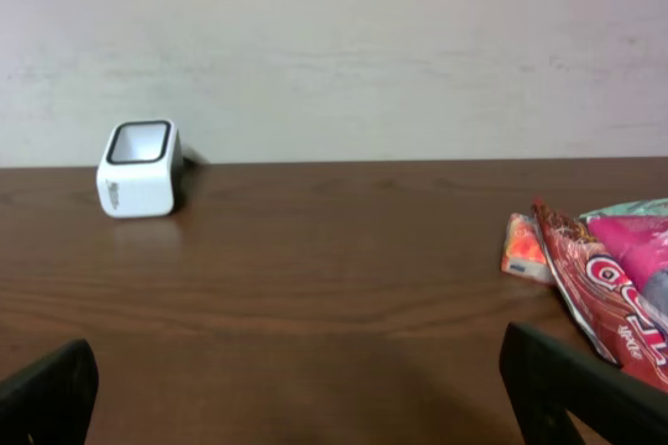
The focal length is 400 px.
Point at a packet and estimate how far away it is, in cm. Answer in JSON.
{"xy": [604, 300], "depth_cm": 30.0}
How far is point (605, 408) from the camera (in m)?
0.064
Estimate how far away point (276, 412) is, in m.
0.267
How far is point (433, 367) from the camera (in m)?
0.291
